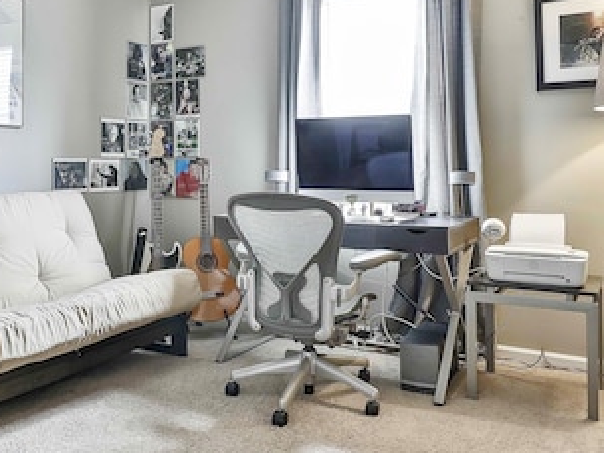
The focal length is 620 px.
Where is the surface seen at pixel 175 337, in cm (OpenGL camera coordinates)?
(-68, -58, -333)

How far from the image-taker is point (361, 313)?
2.78 metres

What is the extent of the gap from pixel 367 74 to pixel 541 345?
1759 millimetres

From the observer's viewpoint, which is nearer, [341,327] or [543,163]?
[341,327]

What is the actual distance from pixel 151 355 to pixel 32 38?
192 cm

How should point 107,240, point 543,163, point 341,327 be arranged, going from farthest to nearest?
point 107,240 > point 543,163 > point 341,327

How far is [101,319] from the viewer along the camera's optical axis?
8.98 ft

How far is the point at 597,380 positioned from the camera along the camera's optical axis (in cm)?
252

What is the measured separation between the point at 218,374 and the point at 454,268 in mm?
1299

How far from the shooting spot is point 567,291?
2.65 meters

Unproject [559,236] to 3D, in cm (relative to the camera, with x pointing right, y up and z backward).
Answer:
(116, -4, -283)

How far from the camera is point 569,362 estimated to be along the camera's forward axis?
3205 mm

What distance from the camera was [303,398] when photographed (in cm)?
275

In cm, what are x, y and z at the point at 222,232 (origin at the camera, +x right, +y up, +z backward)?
(-42, -2, -323)

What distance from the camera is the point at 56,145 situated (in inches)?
144

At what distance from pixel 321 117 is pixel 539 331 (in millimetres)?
1630

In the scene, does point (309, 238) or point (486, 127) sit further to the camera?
point (486, 127)

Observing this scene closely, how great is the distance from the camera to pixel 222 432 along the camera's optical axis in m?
2.39

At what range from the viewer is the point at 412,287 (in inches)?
136

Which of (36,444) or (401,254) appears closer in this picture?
(36,444)

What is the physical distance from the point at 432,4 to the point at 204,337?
2.29m

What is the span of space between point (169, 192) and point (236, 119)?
72cm

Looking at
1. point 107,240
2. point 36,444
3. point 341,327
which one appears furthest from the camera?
point 107,240
